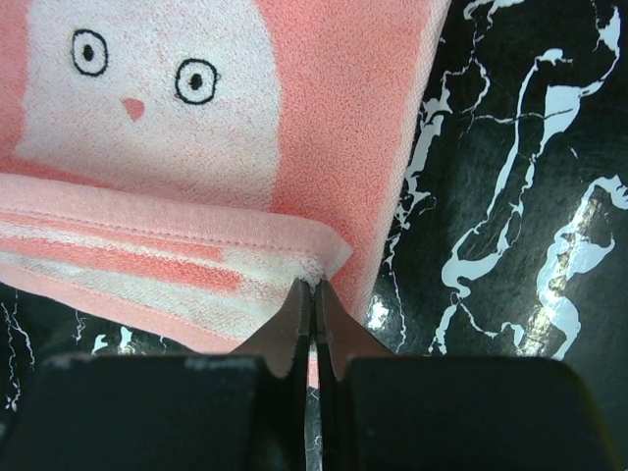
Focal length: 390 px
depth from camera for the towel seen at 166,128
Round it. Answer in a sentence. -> It's 17 centimeters away.
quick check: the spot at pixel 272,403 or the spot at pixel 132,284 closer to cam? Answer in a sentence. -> The spot at pixel 272,403 is in front.
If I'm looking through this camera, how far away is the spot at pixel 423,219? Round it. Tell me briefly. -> Roughly 17 centimeters from the viewpoint.
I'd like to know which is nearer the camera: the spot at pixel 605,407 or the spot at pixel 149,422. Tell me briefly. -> The spot at pixel 149,422, it seems.
